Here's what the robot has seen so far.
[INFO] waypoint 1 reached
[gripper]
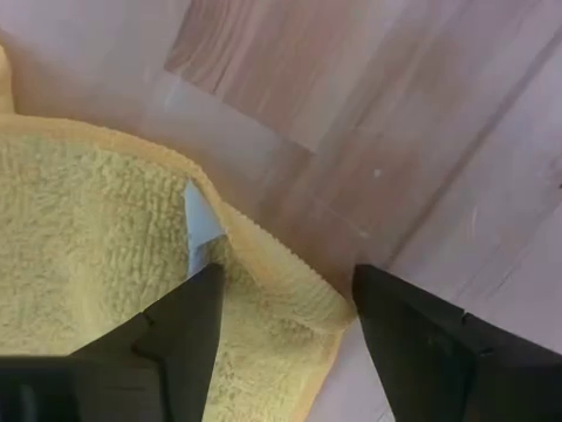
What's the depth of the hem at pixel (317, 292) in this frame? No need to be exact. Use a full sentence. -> The hem at pixel (317, 292) lies at roughly 10 cm from the camera.
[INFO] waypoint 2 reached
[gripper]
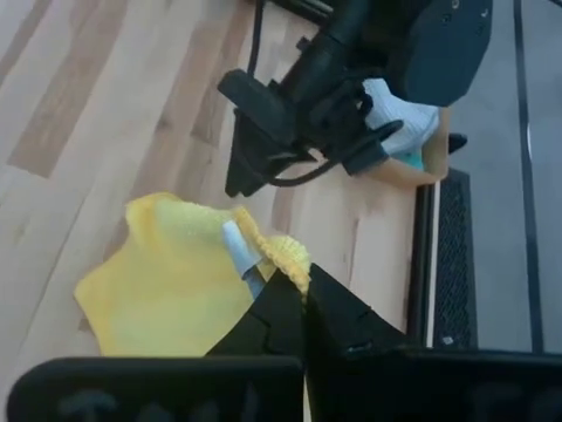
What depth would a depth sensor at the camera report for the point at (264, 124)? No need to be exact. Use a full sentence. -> The estimated depth of the point at (264, 124) from the camera is 27 cm.
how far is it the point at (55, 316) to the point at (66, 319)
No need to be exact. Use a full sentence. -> The 3D distance between the point at (55, 316) and the point at (66, 319) comes to 1 cm.
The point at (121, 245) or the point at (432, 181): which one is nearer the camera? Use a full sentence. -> The nearer to the camera, of the point at (121, 245) and the point at (432, 181), is the point at (121, 245).
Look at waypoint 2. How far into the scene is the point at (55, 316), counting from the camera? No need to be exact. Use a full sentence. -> The point at (55, 316) has a depth from the camera of 37 cm.
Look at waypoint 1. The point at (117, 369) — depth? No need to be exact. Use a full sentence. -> The scene depth at the point at (117, 369) is 4 cm.
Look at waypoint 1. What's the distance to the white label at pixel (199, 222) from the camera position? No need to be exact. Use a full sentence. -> The camera sees the white label at pixel (199, 222) at a depth of 9 cm.
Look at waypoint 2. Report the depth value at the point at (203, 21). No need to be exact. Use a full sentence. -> The estimated depth of the point at (203, 21) from the camera is 56 cm.
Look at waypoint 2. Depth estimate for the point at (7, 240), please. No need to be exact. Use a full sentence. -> The camera sees the point at (7, 240) at a depth of 37 cm.
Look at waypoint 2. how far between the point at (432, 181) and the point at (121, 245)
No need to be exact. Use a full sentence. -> A straight line from the point at (432, 181) to the point at (121, 245) would be 43 cm long.
